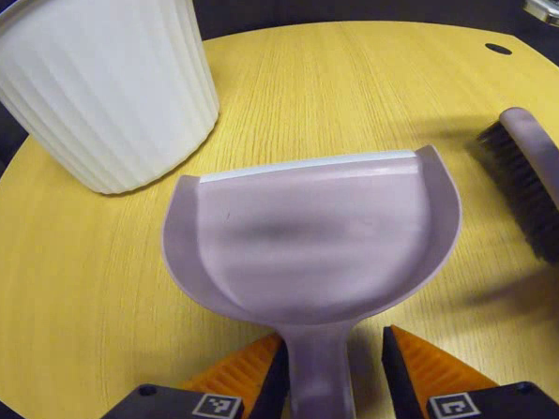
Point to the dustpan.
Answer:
[311, 231]

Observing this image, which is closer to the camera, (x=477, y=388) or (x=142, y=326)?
(x=477, y=388)

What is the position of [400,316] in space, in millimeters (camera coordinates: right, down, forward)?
(55, 57, 124)

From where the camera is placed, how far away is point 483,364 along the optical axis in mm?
99

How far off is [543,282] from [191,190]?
213 millimetres

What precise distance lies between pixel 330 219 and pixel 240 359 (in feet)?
0.305

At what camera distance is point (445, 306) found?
0.396 feet

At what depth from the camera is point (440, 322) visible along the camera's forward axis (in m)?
0.117

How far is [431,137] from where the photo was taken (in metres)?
0.179

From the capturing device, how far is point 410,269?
5.40 inches

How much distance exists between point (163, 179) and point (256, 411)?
0.597 feet

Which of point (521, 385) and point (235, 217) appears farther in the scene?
point (235, 217)

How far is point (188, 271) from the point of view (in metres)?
0.142

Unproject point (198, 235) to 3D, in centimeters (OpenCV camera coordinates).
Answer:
(-4.6, 1.6, 16.5)

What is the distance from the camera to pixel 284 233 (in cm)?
16.0

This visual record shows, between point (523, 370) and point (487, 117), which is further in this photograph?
point (487, 117)

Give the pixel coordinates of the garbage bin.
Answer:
[100,74]

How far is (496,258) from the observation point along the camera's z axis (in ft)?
0.414

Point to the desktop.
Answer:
(53, 299)

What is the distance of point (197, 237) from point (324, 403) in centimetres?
11.6
